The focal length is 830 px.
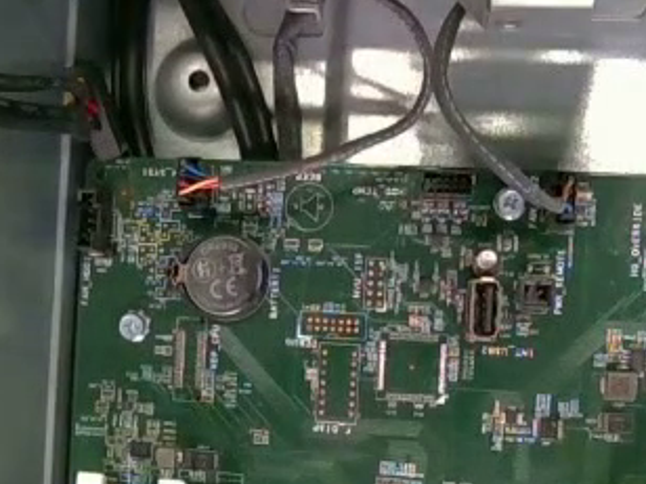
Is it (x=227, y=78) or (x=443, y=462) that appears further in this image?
(x=227, y=78)

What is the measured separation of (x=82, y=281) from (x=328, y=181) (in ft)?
0.229

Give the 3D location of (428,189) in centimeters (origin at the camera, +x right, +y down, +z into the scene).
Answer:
(2.6, -1.2, 20.8)

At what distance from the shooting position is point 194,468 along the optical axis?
0.687 feet

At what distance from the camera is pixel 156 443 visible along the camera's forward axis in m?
0.213

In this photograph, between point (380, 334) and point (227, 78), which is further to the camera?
point (227, 78)

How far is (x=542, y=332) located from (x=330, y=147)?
0.076 m

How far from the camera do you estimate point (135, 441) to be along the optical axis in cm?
21.2

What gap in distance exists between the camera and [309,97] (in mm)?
236

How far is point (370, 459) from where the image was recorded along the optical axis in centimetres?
20.6

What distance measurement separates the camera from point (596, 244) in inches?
8.12

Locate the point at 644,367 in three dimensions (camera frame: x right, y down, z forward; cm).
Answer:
(7.9, 3.1, 20.1)

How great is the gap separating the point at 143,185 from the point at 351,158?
0.055m

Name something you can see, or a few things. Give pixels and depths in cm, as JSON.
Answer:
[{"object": "round coin battery", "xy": [214, 273], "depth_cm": 21.0}]

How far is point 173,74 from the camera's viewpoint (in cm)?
23.9

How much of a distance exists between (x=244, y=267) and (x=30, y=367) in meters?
0.058

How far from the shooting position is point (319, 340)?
21.1cm
